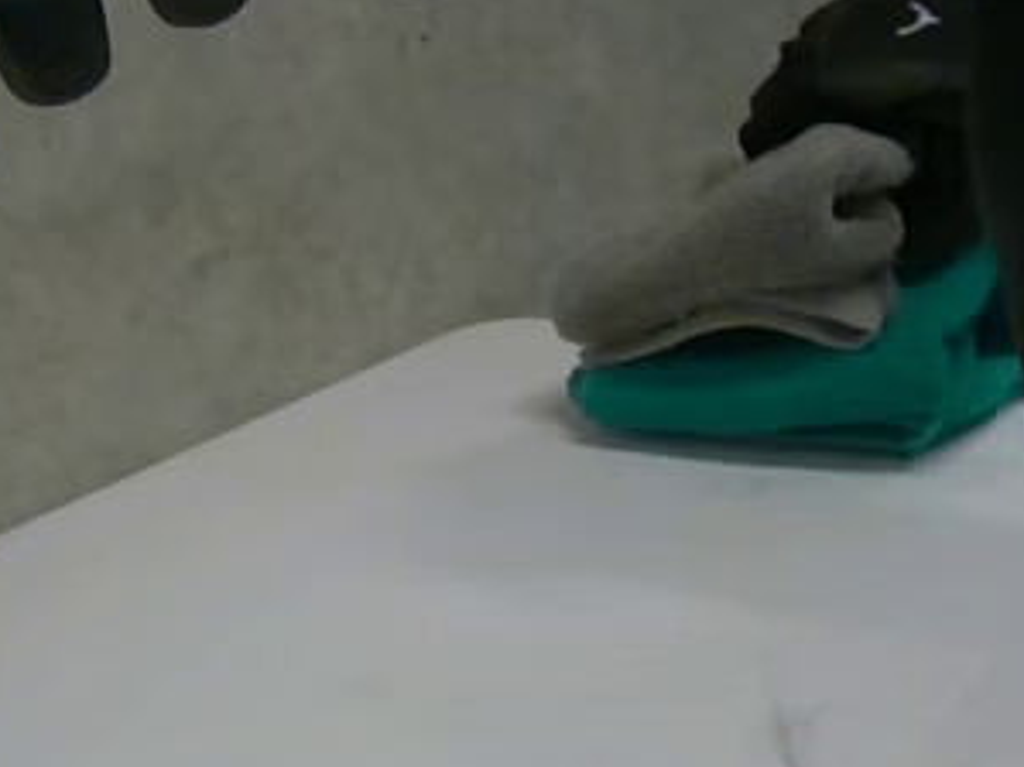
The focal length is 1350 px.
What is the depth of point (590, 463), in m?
0.68
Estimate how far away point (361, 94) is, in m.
0.92
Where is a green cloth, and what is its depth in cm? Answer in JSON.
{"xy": [933, 378], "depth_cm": 56.8}
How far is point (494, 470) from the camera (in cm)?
70.0
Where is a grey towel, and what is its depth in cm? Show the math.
Position in the image: (785, 241)
Edges: (590, 254), (901, 233)
Span in the image = √((901 - 590)² + (254 - 233)²) = 312 px
Real span ≈ 14.4 cm
Distance from the camera = focal length × real span / span in the image = 1350 × 14.4 / 312 = 62.3 cm
